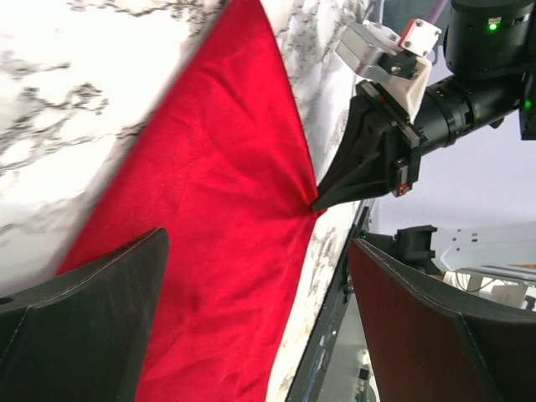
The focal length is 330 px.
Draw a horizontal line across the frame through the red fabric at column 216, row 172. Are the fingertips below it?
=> Yes.
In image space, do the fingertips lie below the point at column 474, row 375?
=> No.
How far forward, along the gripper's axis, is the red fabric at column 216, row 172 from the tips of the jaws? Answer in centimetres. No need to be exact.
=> 5 centimetres.
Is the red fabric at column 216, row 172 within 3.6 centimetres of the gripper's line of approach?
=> Yes.
